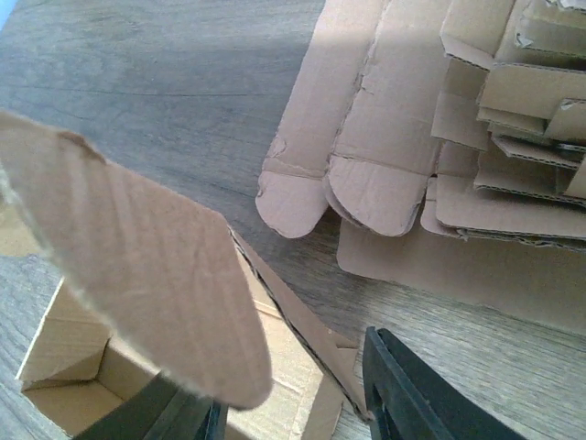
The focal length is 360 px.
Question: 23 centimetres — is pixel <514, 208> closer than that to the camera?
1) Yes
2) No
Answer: 1) Yes

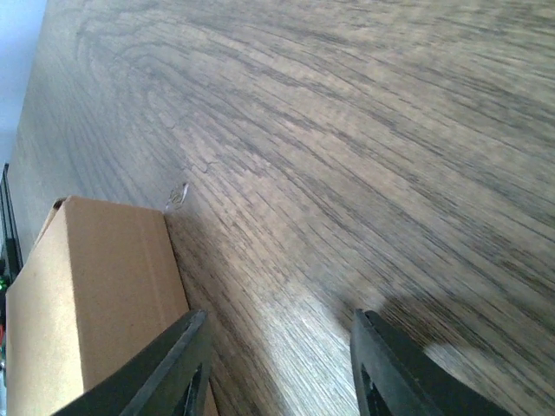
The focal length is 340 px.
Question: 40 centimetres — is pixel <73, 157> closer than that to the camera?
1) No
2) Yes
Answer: 2) Yes

